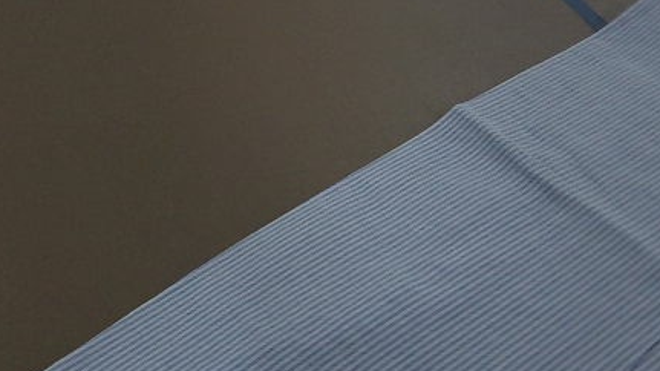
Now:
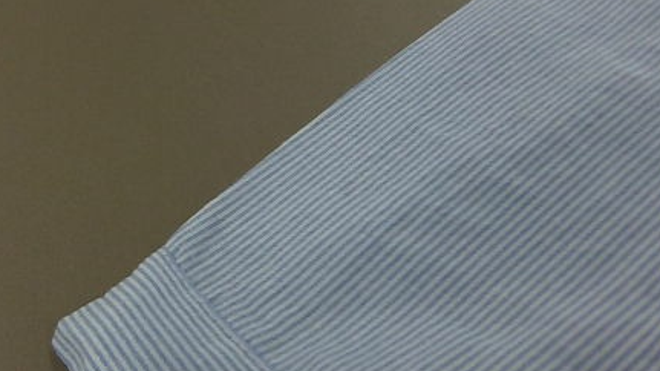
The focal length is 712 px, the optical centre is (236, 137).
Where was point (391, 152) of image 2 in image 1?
[213, 333]
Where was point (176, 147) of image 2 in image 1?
[43, 305]
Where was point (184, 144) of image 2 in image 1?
[50, 303]
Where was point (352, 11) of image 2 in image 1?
[213, 195]
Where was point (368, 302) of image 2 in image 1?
out of view
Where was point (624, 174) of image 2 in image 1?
out of view
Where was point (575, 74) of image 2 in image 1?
[373, 281]
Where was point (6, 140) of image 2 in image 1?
out of view
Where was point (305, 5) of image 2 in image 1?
[176, 184]
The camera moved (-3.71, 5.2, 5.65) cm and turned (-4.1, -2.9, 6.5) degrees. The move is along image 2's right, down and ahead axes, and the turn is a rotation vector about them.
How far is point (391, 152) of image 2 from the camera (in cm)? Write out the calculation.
In image 1: (213, 333)
Lens distortion: small
With the camera's turn undone = (213, 333) rotated by (4.1, 2.9, -6.5) degrees = (268, 279)
Disparity in y = 279 - 152 = 127 px
Pixels from centre = 279 - 137 = 142 px
Depth = (focal length · move down - pixels from centre · move ahead) / disparity = (712 · 5.2 - 142 · 5.65) / 127 = (3702.4 - 802.3) / 127 = 2900.1 / 127 = 22.8 cm
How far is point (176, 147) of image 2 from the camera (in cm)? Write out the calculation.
In image 1: (43, 305)
Lens distortion: small
With the camera's turn undone = (43, 305) rotated by (4.1, 2.9, -6.5) degrees = (100, 269)
Disparity in y = 269 - 147 = 122 px
Pixels from centre = 269 - 137 = 132 px
Depth = (focal length · move down - pixels from centre · move ahead) / disparity = (712 · 5.2 - 132 · 5.65) / 122 = (3702.4 - 745.8) / 122 = 2956.6 / 122 = 24.2 cm
